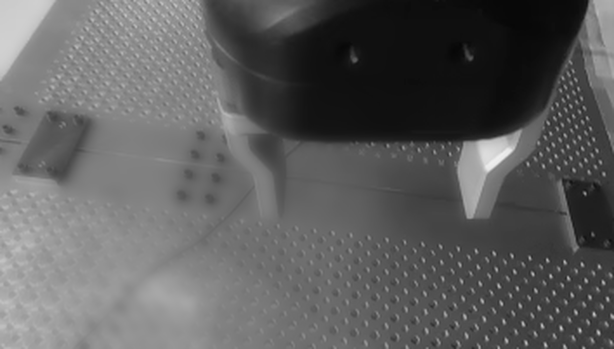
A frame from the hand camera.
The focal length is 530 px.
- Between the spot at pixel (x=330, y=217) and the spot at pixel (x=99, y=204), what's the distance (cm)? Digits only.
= 24.6
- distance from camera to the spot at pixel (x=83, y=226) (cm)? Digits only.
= 55.3
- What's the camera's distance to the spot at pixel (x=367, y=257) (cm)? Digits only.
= 55.4
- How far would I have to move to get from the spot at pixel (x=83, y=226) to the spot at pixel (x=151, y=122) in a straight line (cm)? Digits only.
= 15.6
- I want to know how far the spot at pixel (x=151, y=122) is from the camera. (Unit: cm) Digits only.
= 64.9
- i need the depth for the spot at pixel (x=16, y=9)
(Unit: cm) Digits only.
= 186.1
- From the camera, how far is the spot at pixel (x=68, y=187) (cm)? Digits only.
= 58.0
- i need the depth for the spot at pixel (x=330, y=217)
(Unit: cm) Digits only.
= 58.2
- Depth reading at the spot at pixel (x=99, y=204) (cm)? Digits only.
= 57.1
